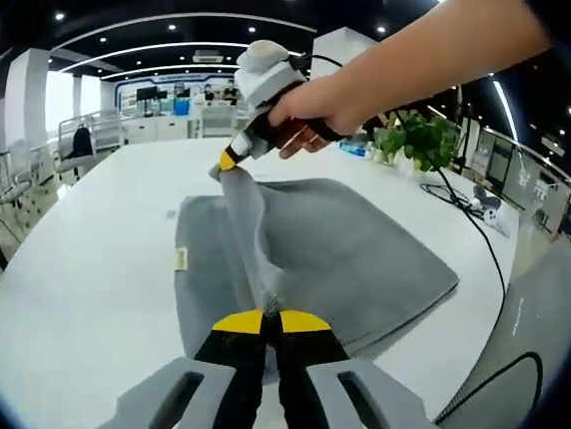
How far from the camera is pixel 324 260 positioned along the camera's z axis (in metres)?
0.27

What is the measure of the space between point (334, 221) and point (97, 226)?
41.1 centimetres

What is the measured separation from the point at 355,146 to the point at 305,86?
0.92 meters

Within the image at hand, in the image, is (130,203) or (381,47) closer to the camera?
(381,47)

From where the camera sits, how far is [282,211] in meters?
0.36

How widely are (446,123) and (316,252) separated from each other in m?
0.85

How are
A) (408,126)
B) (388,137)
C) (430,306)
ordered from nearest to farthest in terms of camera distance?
(430,306) → (408,126) → (388,137)

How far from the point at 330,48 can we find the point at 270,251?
4.21 m

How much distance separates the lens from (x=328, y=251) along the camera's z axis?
0.29 m

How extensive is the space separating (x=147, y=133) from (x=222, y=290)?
270.5 cm

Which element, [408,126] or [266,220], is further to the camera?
[408,126]

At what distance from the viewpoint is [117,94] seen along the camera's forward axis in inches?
163.74

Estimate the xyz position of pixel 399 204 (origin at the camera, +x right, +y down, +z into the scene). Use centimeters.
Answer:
(29.0, -2.4, 48.8)

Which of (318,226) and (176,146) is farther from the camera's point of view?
(176,146)

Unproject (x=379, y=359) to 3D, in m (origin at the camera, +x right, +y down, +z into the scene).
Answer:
(0.087, 0.132, 0.147)

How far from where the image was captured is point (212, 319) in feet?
0.56

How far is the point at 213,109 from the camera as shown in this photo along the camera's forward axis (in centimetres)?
239.7

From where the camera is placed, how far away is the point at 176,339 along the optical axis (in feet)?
0.47

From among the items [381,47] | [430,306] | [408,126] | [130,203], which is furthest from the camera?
[408,126]

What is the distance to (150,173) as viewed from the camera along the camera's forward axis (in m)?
0.48

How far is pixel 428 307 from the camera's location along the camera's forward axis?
0.661 feet

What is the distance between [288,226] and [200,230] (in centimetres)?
13.2

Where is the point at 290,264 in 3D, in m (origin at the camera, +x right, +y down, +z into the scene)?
(0.006, 0.060, 0.254)
